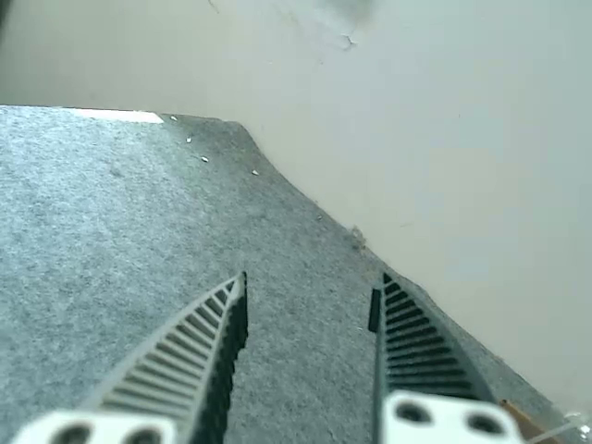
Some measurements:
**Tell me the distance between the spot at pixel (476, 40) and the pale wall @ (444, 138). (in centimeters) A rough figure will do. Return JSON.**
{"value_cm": 10}

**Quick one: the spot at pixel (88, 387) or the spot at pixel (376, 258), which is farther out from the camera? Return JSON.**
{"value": "spot at pixel (376, 258)"}

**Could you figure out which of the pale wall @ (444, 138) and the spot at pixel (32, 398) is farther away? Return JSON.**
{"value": "pale wall @ (444, 138)"}

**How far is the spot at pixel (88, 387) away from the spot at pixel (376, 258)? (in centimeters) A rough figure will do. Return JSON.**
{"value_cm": 35}

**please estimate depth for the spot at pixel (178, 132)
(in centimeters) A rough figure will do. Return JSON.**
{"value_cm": 53}

